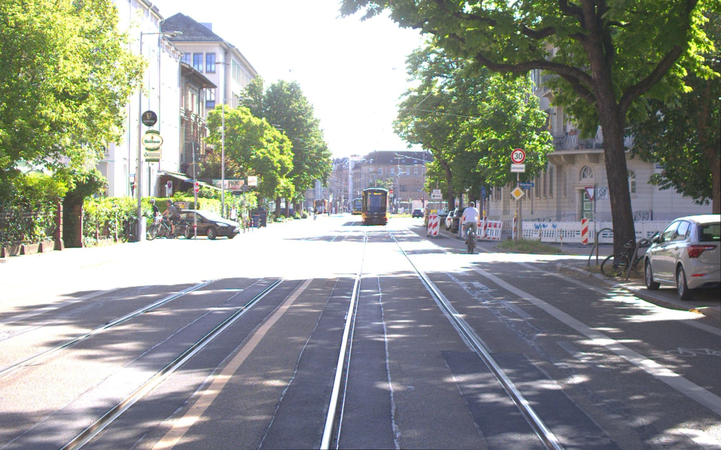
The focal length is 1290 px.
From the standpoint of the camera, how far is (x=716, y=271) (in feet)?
70.6

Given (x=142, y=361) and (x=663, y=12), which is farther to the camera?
(x=663, y=12)

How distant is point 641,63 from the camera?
31376 mm

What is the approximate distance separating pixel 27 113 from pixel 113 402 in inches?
927

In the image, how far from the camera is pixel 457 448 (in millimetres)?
8218

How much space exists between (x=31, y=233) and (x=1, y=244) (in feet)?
9.44

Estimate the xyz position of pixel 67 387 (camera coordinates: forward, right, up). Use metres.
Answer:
(10.82, -2.44, -1.39)

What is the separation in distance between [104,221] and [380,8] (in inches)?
677

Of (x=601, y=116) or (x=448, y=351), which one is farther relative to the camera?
(x=601, y=116)

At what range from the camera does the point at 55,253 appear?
37.5 m

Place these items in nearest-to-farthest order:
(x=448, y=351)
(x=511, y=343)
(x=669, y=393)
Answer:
(x=669, y=393), (x=448, y=351), (x=511, y=343)

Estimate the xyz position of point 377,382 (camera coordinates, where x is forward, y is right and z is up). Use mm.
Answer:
(11324, 168, -1415)

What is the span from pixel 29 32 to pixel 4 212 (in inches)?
190

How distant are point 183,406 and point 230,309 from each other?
361 inches

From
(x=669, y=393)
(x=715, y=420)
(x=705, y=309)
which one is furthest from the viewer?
(x=705, y=309)

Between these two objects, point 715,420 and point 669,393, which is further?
point 669,393

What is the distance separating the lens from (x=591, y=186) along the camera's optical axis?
219 ft

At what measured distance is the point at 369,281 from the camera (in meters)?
27.5

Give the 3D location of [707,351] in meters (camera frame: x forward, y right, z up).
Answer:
(14.42, 3.92, -1.46)

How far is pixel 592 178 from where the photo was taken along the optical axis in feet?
220

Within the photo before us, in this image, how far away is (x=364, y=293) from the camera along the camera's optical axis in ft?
76.6

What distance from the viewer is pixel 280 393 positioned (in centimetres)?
1048

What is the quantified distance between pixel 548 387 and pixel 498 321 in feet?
20.9
